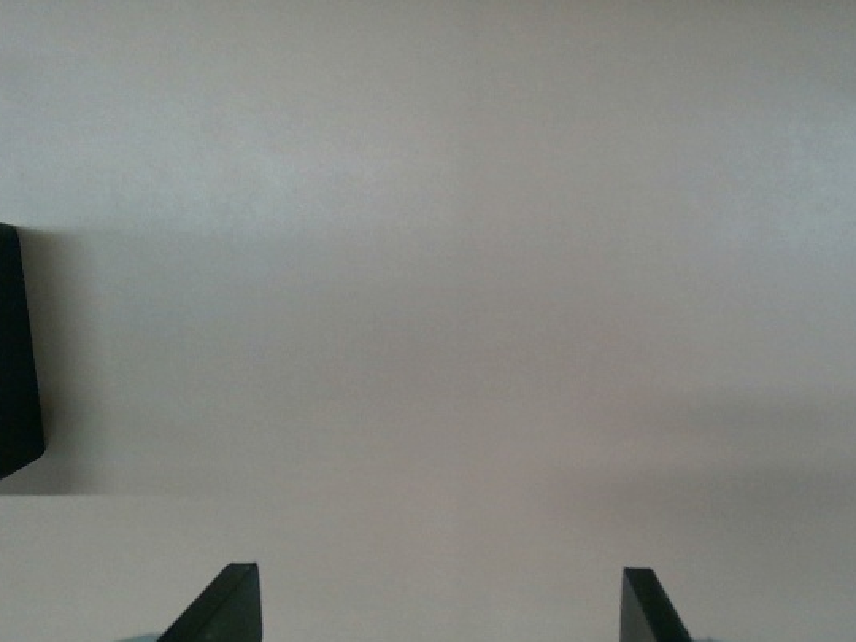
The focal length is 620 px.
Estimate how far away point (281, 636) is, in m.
0.621
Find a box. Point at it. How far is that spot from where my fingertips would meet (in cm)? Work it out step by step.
Where the fingertips would meet: pixel (447, 582), depth ≈ 16.4 cm
Box: pixel (3, 356), depth ≈ 53.4 cm
Ahead = object depth − fingertip depth = 53.4 − 16.4 = 37.0 cm
Right of the fingertips ≈ -41.4 cm
Down from the fingertips ≈ -6.1 cm
Distance = √(ahead² + right² + down²) = √(37.0² + (-41.4)² + (-6.1)²) = 55.9 cm
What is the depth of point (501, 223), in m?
0.555
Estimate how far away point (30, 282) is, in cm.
56.8
